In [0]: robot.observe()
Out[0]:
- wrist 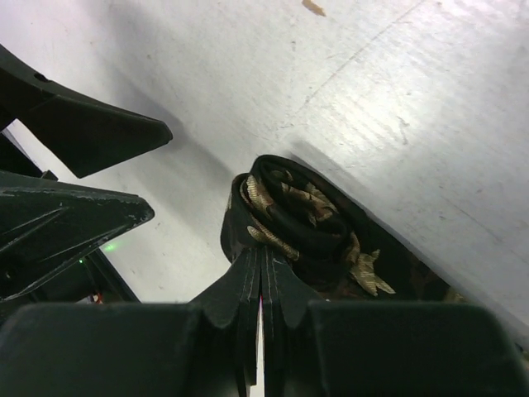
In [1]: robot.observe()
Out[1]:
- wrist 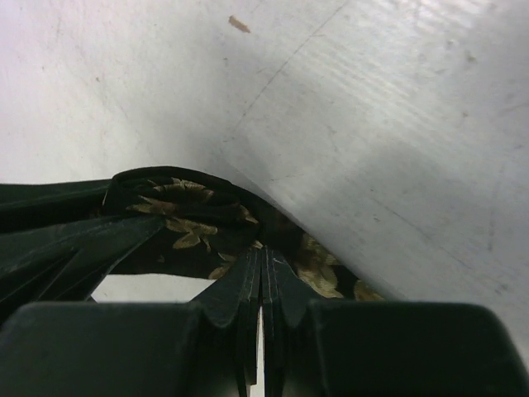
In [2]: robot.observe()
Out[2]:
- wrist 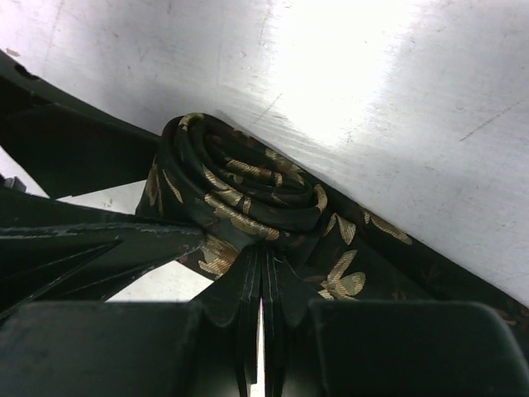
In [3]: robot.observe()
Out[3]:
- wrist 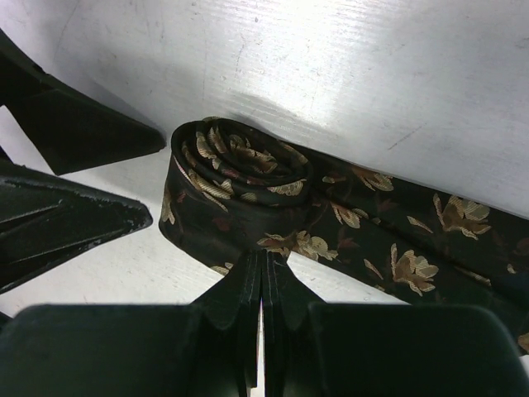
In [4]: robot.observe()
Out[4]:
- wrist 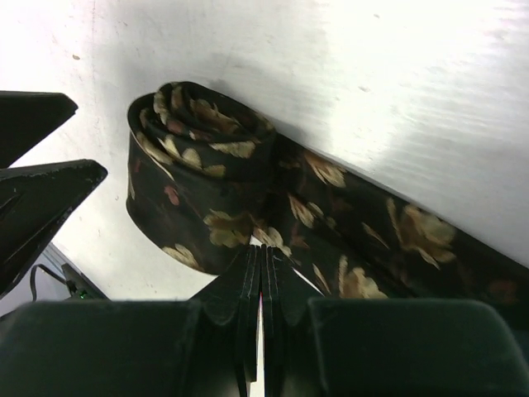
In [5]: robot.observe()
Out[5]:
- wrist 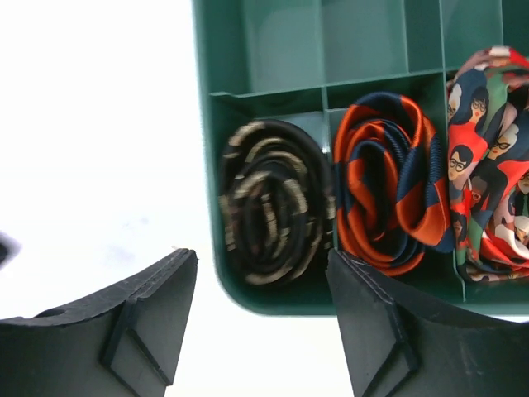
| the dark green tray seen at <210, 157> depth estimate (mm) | 169 |
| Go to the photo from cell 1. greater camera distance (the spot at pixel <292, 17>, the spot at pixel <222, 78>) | spot at pixel <222, 78> |
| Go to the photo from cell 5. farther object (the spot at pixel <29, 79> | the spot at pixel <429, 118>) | spot at pixel <29, 79> |
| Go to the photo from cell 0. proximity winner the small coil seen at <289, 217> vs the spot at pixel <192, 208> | small coil seen at <289, 217> |
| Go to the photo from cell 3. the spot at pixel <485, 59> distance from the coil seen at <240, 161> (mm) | 118 |
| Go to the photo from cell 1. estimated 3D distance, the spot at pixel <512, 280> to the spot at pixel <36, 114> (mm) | 354 |
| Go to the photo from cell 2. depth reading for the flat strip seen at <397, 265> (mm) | 146 |
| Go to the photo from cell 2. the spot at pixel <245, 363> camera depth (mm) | 51 |
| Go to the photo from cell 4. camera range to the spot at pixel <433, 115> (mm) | 114 |
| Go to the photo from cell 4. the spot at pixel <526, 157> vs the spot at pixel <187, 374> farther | spot at pixel <526, 157> |
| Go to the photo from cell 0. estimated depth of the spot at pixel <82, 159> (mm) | 213 |
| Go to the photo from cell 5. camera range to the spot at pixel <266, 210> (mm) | 171 |
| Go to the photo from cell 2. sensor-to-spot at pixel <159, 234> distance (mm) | 128 |
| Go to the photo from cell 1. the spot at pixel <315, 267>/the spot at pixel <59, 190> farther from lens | spot at pixel <315, 267> |
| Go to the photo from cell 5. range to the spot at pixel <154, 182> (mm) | 268 |
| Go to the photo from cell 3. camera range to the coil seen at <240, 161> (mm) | 162 |
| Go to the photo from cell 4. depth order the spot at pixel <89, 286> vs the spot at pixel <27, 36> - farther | spot at pixel <89, 286> |
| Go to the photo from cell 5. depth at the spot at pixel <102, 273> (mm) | 284 |
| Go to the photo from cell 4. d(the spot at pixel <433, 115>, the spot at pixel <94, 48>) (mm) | 244 |
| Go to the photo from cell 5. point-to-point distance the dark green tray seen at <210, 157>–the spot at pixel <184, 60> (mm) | 128 |
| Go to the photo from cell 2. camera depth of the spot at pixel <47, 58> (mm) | 197 |
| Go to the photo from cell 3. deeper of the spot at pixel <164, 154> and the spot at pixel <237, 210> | spot at pixel <164, 154> |
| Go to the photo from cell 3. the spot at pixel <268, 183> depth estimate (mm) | 154 |
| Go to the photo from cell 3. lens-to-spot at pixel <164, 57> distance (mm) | 191 |
